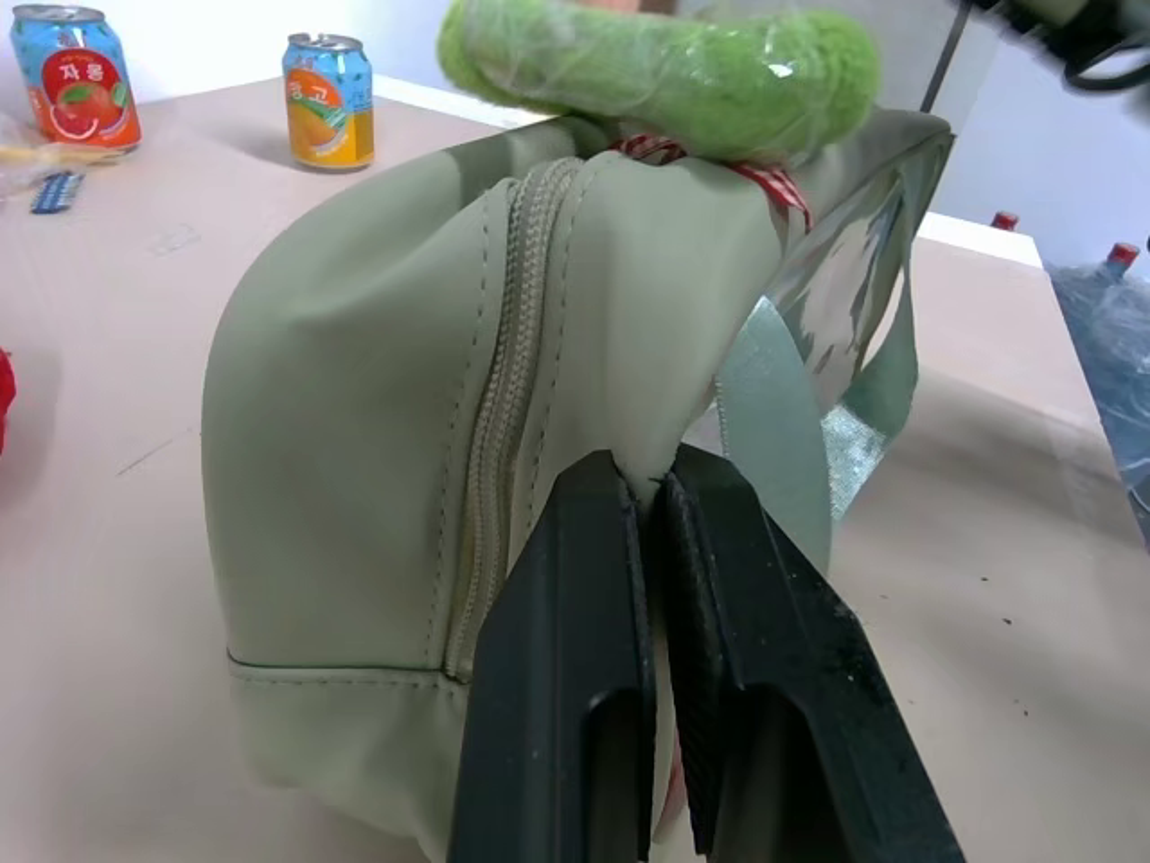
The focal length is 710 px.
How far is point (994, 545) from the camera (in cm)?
29.0
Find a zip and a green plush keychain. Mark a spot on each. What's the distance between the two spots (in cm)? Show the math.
Zip: pixel (536, 198), depth ~ 10.2 cm
Green plush keychain: pixel (768, 88), depth ~ 10.4 cm
Gap across the image ~ 3.8 cm
Depth gap = 10.4 - 10.2 = 0.2 cm
Total distance = sqrt(gap across the image**2 + depth gap**2) = sqrt(3.8**2 + 0.2**2) = 3.8 cm
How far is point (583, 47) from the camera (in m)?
0.107
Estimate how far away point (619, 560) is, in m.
0.070
